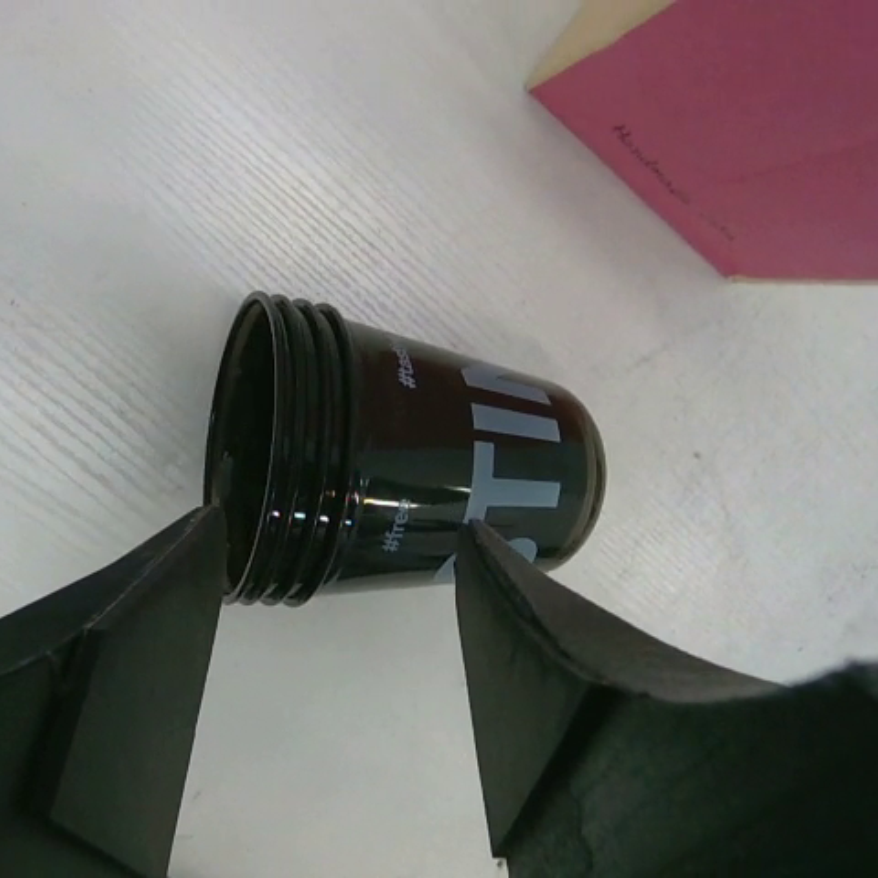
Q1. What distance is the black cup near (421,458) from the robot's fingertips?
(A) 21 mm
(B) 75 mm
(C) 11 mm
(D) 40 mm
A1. (D) 40 mm

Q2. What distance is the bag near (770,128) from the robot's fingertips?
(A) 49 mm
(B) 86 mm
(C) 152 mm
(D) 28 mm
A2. (C) 152 mm

